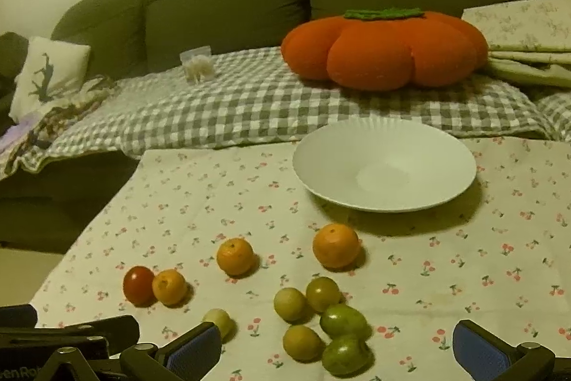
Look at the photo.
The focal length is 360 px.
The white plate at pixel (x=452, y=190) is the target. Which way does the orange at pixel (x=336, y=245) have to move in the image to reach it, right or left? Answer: right
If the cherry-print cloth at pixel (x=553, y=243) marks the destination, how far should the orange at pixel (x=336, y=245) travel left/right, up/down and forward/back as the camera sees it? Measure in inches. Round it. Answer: right by 9 in, up by 0 in, forward by 0 in
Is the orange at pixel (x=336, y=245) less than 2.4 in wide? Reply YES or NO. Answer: YES
